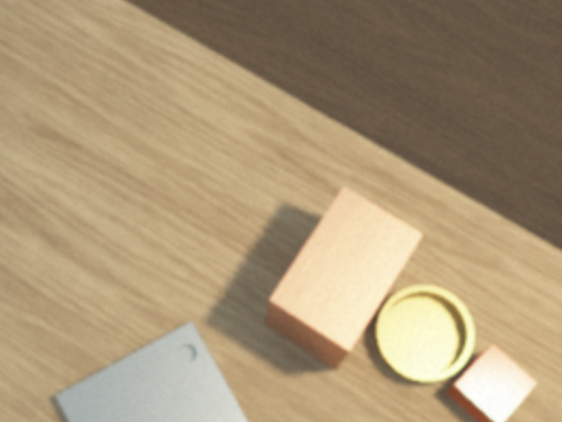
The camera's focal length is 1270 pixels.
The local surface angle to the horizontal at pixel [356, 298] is 0°.
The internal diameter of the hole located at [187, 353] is 0.6 in.
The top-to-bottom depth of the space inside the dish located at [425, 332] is 0.9 in.
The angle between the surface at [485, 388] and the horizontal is 0°.
